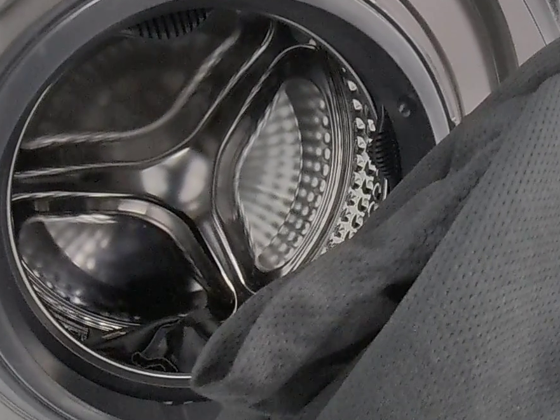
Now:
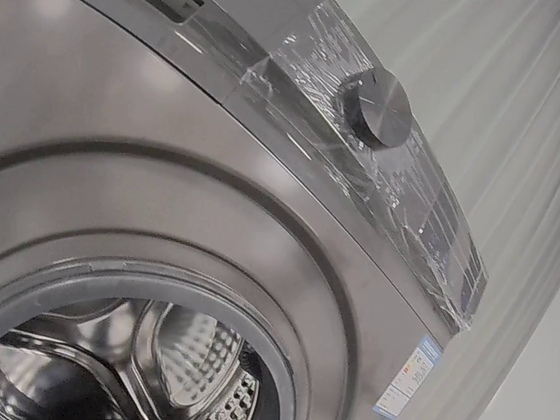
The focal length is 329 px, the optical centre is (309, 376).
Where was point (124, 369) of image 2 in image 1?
[204, 224]
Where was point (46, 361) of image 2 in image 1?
[112, 230]
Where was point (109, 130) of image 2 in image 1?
out of view
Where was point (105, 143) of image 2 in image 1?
out of view
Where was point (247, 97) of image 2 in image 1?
out of view
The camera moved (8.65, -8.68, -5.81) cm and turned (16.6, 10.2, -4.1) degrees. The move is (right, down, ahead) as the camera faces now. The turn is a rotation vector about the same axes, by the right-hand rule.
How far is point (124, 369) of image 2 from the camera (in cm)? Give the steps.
Same point in image 1: (204, 224)
Lens distortion: too large to triangulate
Depth ≈ 48.6 cm
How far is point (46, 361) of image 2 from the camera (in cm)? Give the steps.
Same point in image 1: (112, 230)
Lens distortion: too large to triangulate
Depth ≈ 42.1 cm
